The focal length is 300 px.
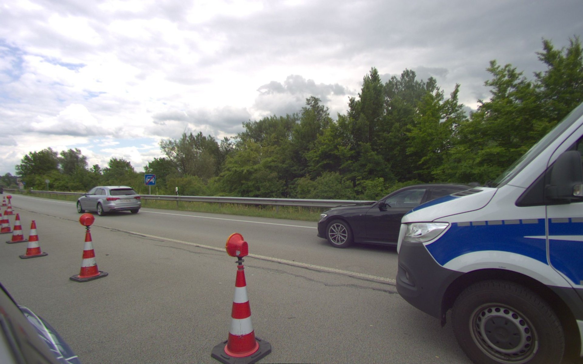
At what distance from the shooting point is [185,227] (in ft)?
35.3

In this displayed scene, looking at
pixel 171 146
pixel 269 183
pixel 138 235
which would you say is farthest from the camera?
pixel 171 146

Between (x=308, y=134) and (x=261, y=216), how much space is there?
31.6 ft

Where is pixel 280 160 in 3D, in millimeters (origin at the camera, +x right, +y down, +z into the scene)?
(-516, -1625, 24521)

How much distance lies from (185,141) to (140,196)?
39.4m

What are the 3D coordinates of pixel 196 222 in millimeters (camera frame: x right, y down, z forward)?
(-3494, 1570, 11686)

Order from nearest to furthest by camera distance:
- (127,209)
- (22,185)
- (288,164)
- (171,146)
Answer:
(127,209)
(288,164)
(171,146)
(22,185)

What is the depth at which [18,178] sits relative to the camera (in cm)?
7018

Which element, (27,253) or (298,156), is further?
(298,156)

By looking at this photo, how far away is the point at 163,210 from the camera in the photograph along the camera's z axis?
1764 cm

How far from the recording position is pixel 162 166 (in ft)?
165

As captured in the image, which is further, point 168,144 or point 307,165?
point 168,144

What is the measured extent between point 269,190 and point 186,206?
516cm

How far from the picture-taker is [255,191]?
65.0ft

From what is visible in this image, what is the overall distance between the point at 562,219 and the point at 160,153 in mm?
55068

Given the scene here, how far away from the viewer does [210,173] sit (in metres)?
54.7

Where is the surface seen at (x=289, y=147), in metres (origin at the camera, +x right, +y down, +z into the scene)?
(0.21, -2.48, 23.36)

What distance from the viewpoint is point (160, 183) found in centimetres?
4525

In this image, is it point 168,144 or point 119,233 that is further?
point 168,144

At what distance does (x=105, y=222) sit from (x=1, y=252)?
6120 mm

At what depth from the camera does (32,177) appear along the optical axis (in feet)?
215

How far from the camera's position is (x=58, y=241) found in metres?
8.25

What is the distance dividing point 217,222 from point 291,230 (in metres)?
3.73
